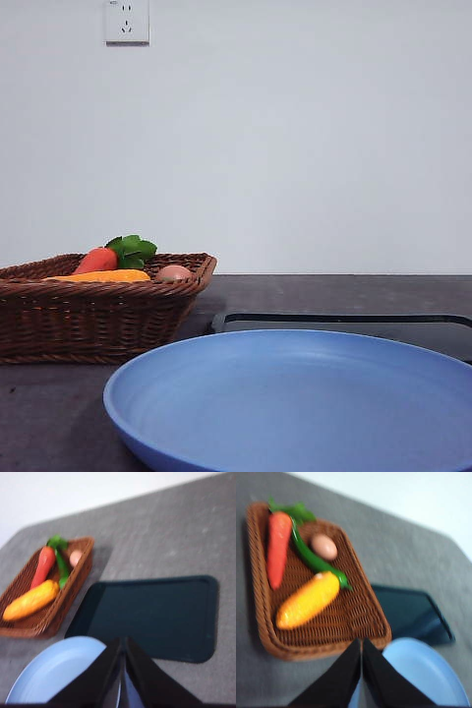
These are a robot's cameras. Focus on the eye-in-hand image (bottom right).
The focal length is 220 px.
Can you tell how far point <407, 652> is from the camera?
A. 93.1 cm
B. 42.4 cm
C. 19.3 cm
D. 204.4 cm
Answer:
B
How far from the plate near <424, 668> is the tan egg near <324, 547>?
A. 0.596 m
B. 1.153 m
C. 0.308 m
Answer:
C
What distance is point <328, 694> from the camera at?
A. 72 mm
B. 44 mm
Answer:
A
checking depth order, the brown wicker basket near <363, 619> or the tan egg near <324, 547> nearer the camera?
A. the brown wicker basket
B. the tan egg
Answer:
A
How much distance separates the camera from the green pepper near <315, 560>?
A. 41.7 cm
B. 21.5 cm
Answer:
A
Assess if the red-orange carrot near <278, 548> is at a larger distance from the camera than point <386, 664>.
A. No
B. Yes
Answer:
B
